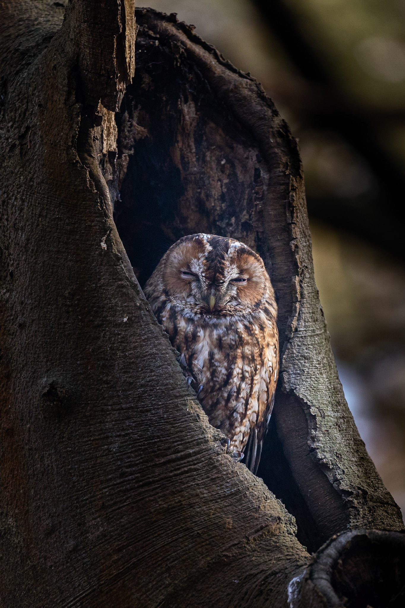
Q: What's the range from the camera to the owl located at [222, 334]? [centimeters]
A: 65.7
